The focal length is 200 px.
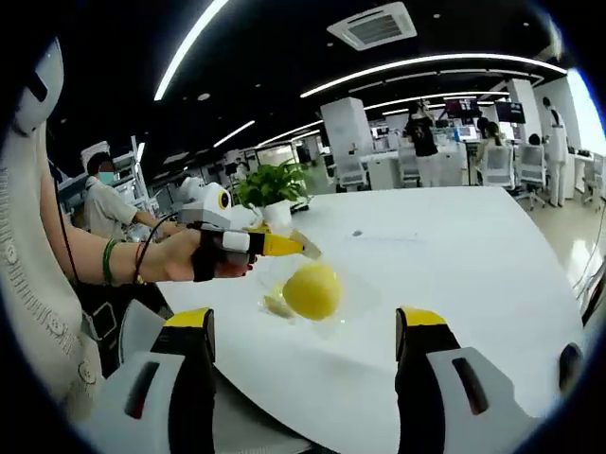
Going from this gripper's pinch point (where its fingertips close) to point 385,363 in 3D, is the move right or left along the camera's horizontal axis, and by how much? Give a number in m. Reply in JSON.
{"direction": "right", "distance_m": 0.115}

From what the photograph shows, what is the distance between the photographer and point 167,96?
2.182 metres

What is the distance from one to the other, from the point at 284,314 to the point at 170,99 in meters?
3.726

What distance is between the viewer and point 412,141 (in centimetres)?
237.7

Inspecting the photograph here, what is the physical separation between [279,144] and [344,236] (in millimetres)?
5276

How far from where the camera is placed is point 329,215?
0.991m

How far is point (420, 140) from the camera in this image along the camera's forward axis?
88.68 inches

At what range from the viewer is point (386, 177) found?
3055 mm

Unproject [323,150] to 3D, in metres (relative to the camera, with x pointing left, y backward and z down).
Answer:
(-0.536, -5.430, -2.083)

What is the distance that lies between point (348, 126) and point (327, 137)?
735 millimetres

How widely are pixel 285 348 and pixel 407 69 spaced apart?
5.601 m

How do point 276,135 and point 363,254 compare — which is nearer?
point 363,254

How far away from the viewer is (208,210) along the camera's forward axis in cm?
24.5

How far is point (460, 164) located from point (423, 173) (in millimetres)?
699

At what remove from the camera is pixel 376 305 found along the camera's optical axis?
0.367 metres

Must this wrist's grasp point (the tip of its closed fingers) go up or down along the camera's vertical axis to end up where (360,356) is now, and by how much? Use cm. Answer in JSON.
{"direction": "down", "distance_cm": 16.3}

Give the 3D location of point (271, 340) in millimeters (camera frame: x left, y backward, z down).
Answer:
(67, -350, 235)

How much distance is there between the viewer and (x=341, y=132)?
497.9cm

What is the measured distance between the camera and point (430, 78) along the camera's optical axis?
143.77 inches

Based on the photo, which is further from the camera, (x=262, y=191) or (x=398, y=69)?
(x=398, y=69)

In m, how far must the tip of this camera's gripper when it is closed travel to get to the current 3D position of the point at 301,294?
0.105

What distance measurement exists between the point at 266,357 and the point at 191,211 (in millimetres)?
288

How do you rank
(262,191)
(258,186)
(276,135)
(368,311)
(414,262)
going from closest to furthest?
1. (368,311)
2. (414,262)
3. (262,191)
4. (258,186)
5. (276,135)

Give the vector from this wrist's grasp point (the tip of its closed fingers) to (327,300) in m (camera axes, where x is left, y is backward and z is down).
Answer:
(-0.015, -0.091, 0.034)

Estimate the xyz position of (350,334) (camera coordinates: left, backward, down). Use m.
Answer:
(-0.084, -0.318, 0.202)

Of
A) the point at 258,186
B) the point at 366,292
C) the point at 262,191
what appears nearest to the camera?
the point at 366,292

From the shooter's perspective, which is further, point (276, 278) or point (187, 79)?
point (187, 79)
